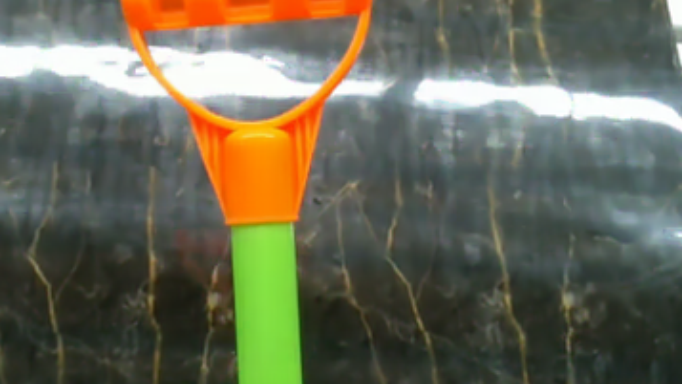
**Question:** Order the surface at (270, 65) and the surface at (2, 325) by distance to the camera: which is closest?
**Answer:** The surface at (2, 325)

**Question:** how far between the surface at (25, 298) and the surface at (167, 35)
**Answer:** 13.3 centimeters

**Question:** Quick one: depth of the surface at (541, 96)?
**Answer:** 39.8 centimeters

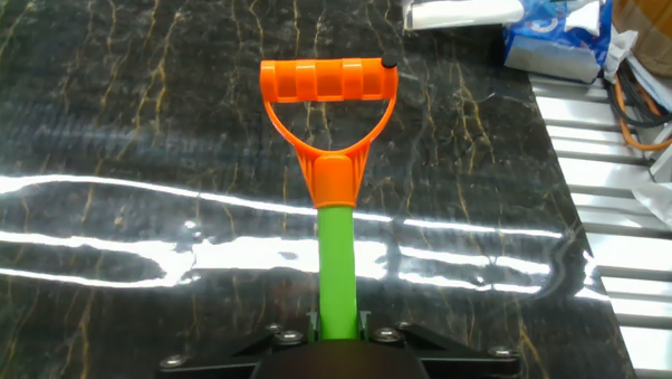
**Question:** Order the surface at (625, 94) and the surface at (652, 305) by distance to the camera: which is closest?
**Answer:** The surface at (652, 305)

**Question:** how far between the surface at (160, 64) and the surface at (604, 178)
**Answer:** 42.3 centimeters

**Question:** Quick one: depth of the surface at (644, 160)?
**Answer:** 46.4 centimeters

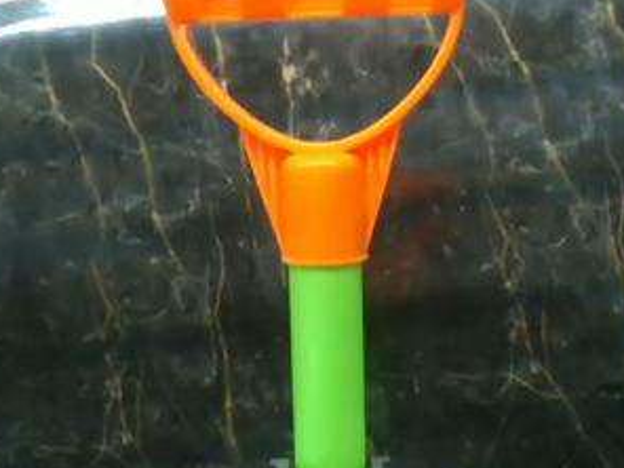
**Question:** how far between the surface at (64, 420) and the surface at (119, 344)
**Answer:** 3.3 centimeters

**Question:** Quick one: depth of the surface at (374, 68)?
**Answer:** 35.7 centimeters

